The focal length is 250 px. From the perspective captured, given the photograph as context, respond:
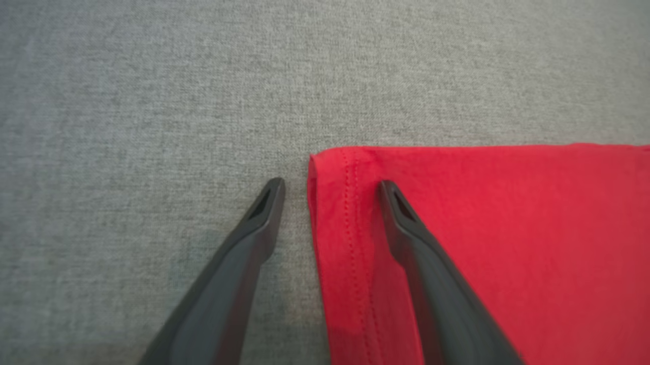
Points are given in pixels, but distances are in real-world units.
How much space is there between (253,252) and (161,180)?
44mm

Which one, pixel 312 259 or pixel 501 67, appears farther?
pixel 501 67

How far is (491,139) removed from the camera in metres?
0.116

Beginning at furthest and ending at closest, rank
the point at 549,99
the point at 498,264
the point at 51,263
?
1. the point at 549,99
2. the point at 498,264
3. the point at 51,263

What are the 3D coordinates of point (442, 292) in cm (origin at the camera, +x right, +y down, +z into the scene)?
(2.9, 3.0, 6.1)

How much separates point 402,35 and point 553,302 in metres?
0.140

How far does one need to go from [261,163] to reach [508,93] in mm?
130

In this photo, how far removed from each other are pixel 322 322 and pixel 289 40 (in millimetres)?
116

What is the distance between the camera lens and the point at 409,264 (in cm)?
7.4

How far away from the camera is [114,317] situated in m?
0.074

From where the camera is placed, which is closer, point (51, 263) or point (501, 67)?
point (51, 263)

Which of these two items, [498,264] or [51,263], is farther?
[498,264]

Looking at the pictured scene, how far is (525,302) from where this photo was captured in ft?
0.320

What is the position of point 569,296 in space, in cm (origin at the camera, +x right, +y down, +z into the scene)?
(10.7, 5.3, 10.1)

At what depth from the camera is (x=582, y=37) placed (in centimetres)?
16.2

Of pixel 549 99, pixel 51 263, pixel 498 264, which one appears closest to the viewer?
pixel 51 263

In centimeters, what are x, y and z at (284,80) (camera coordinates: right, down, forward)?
(-1.7, -4.0, 10.6)

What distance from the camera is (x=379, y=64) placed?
0.117 metres

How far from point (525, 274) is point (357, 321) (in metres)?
0.075

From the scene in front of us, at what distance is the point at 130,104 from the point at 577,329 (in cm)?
20.4

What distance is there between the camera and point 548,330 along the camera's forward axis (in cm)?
9.6

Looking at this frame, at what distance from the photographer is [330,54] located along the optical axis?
11.4cm

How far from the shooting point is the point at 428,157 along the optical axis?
106mm
